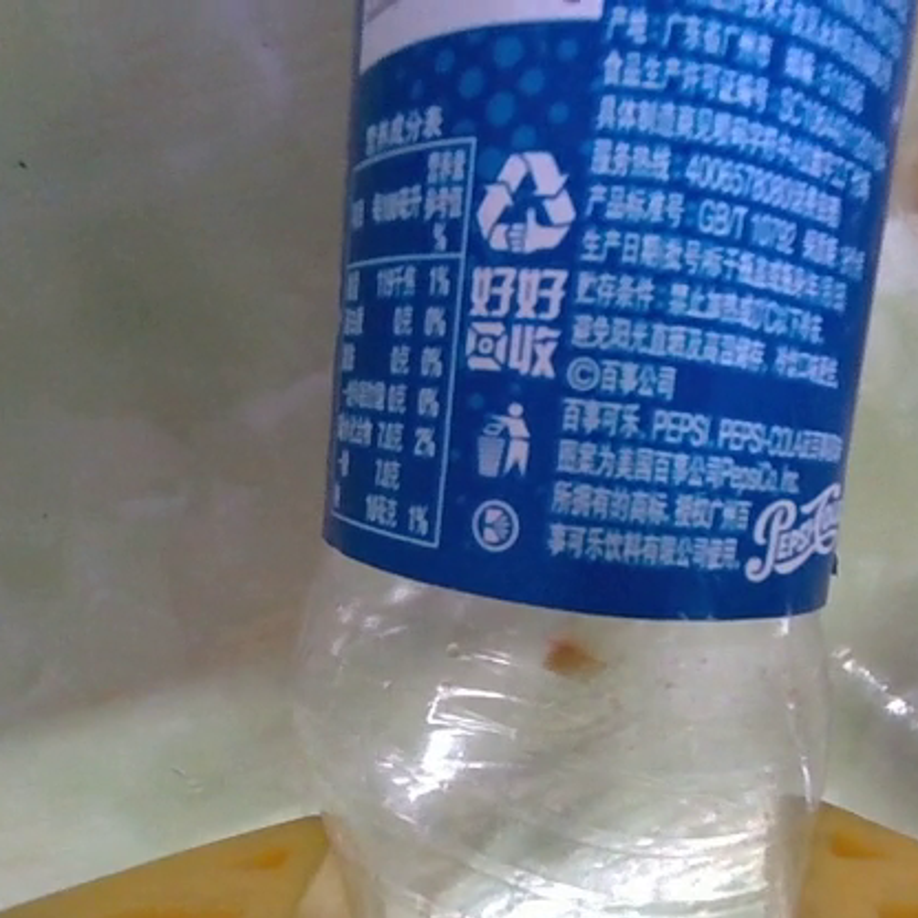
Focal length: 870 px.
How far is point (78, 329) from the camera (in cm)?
11.0
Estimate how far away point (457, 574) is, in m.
0.070
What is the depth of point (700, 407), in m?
0.066
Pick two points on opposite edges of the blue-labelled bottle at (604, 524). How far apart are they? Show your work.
Real span ≈ 4.6 cm
Edges: (326, 500), (834, 545)
Apparent span = √((834 − 326)² + (545 − 500)²) = 510 px
